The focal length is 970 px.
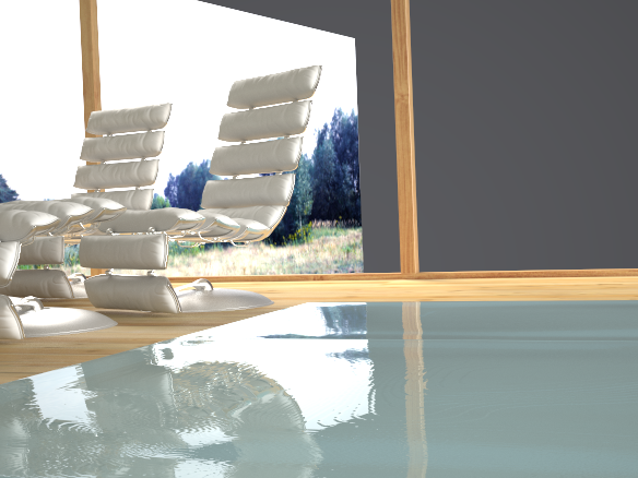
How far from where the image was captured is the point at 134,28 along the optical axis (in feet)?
18.2

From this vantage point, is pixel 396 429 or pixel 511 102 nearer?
pixel 396 429

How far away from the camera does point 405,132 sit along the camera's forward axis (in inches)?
197

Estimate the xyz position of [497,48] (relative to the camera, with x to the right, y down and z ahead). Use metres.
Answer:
(0.89, -0.95, 4.84)

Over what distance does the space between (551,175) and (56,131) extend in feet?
63.0

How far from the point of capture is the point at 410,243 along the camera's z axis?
500cm

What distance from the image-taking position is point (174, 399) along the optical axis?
6.04 feet

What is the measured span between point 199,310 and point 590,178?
214cm

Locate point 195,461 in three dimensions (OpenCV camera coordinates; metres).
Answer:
(-0.17, 0.31, 1.36)

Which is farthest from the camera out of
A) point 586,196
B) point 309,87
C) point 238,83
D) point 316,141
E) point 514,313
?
point 316,141

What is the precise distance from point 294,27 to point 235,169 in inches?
54.2

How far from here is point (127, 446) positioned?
146 cm

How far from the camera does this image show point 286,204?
3872 mm

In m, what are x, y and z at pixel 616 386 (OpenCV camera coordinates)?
(0.55, 0.28, 1.80)

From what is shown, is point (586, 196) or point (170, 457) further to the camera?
point (586, 196)

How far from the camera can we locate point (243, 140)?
4238mm

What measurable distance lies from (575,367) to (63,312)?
1.80 meters

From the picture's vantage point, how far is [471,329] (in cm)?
278

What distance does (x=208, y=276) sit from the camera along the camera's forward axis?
5.42 metres

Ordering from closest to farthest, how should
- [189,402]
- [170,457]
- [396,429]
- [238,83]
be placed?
[170,457], [396,429], [189,402], [238,83]

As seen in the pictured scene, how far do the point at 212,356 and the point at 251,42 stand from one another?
10.5 ft

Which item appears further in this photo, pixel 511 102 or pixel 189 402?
pixel 511 102

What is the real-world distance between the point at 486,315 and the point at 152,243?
1.20m
